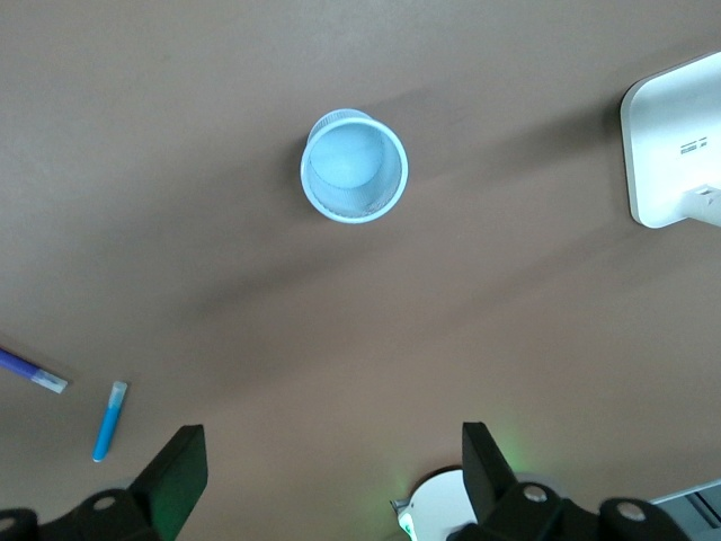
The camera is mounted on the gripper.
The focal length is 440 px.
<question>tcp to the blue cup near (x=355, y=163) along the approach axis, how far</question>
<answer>about 304 mm</answer>
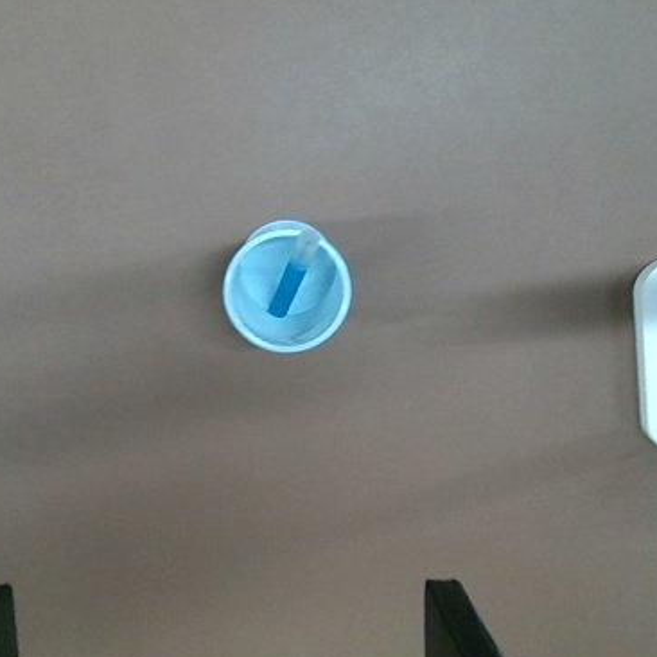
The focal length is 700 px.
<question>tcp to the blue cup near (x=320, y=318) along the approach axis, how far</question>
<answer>about 381 mm</answer>
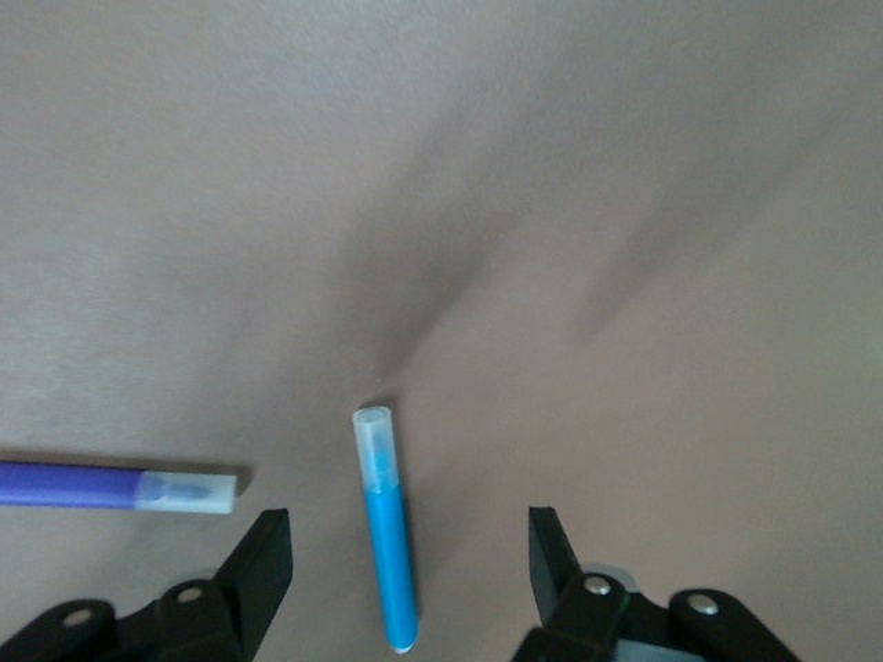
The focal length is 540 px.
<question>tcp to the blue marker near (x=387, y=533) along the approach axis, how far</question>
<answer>about 65 mm</answer>
